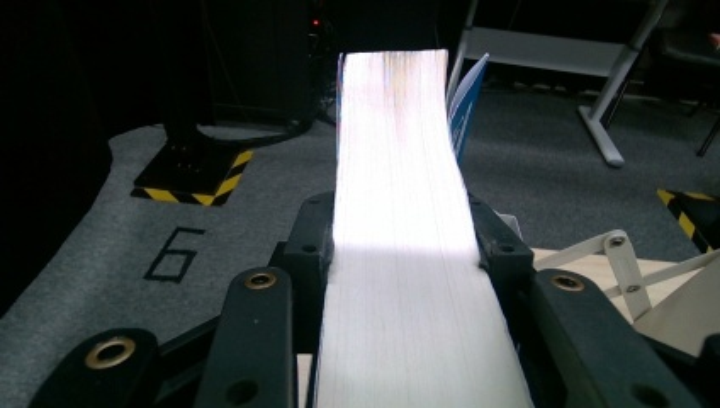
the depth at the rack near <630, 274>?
241 mm
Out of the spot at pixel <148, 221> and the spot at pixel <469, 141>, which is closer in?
the spot at pixel <148, 221>
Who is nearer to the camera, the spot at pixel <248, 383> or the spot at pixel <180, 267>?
the spot at pixel <248, 383>
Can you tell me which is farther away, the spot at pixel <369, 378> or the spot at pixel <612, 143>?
the spot at pixel <612, 143>
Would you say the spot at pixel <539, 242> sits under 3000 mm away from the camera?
yes
